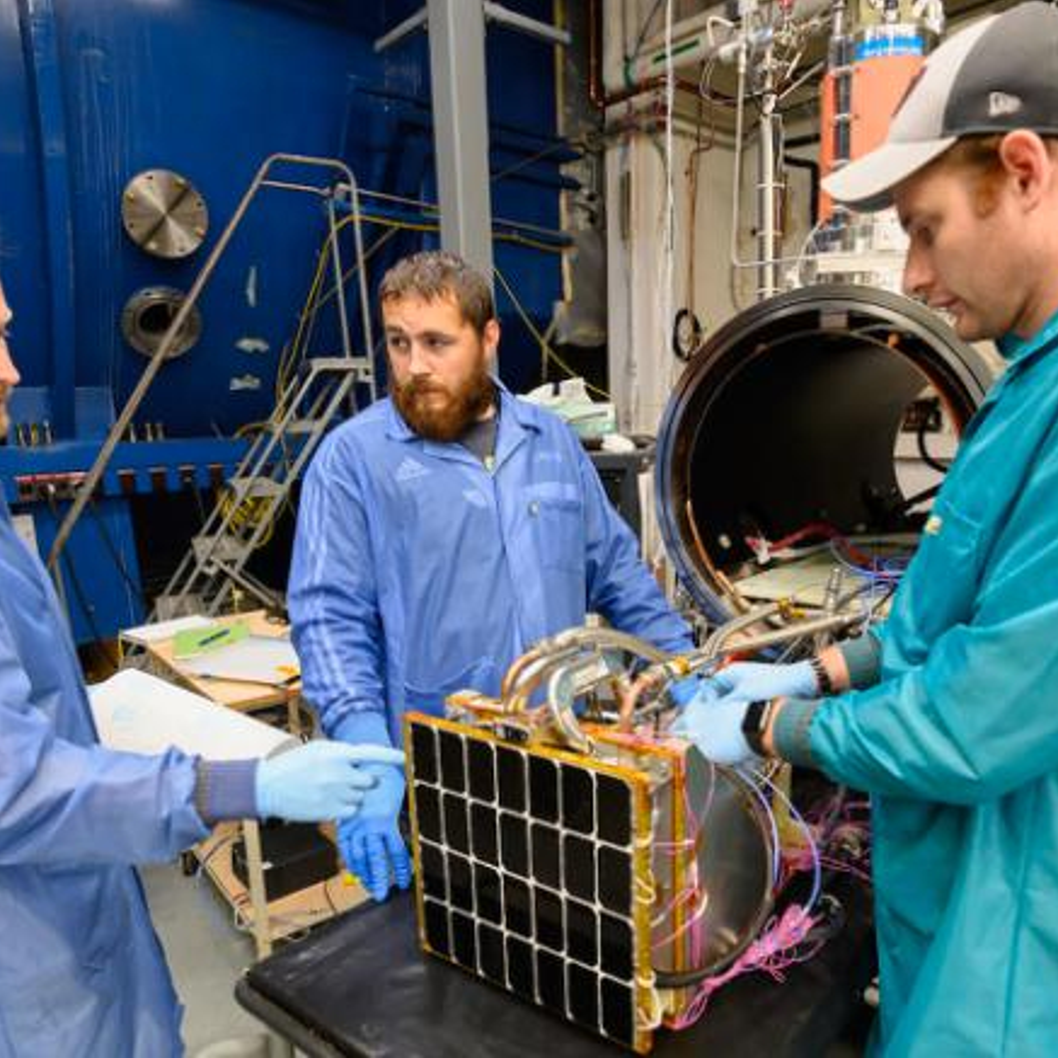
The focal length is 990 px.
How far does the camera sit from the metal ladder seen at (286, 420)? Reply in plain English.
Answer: Somewhere near 270.9 cm.
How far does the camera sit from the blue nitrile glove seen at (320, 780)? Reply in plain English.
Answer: Somewhere near 95.5 cm.
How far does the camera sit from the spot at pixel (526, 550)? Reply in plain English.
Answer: Somewhere near 134.9 cm.
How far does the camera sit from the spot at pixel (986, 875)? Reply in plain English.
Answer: Somewhere near 81.6 cm.
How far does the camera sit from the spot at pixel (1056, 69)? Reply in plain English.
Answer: Somewhere near 75.9 cm.
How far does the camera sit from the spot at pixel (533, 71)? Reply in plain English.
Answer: Somewhere near 340.1 cm.
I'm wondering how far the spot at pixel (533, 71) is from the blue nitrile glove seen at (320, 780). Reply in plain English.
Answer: My estimate is 304.5 cm.
